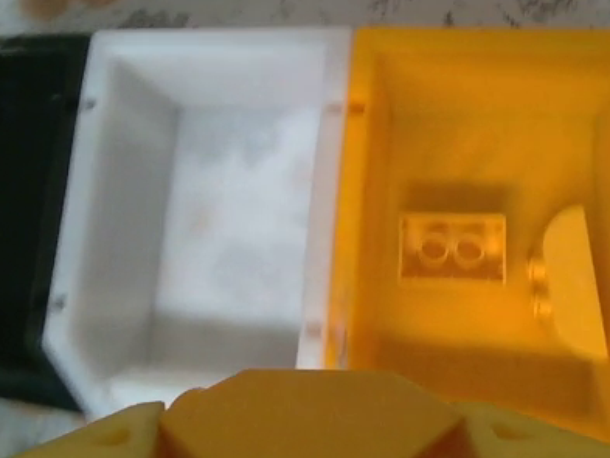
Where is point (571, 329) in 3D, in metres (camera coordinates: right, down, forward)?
(0.112, 0.042, 0.255)

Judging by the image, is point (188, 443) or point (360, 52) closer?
point (188, 443)

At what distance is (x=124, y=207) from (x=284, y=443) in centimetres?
23.3

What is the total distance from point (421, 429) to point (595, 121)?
25.4 centimetres

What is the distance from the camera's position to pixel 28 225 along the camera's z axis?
35.3 cm

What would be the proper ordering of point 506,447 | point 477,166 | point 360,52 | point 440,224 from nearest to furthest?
point 506,447 → point 360,52 → point 440,224 → point 477,166

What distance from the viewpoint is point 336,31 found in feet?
0.82

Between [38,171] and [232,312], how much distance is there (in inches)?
5.83

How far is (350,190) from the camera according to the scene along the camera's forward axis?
235mm

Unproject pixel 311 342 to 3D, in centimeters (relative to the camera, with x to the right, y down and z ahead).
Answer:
(0.2, 4.3, 23.3)

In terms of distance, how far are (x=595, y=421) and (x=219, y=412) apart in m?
0.23

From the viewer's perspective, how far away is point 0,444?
1.128 feet

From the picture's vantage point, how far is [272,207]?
323mm

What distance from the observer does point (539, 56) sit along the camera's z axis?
23.6 cm

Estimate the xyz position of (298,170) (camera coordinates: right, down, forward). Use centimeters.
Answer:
(-0.3, -3.2, 32.2)

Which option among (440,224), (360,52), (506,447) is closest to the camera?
(506,447)

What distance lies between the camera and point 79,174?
0.27 meters

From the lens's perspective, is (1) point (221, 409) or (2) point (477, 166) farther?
(2) point (477, 166)

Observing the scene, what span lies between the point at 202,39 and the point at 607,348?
218 mm

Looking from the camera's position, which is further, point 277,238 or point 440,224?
point 277,238

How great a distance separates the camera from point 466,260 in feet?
0.91

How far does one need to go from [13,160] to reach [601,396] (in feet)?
1.11

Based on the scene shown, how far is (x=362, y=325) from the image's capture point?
249 millimetres
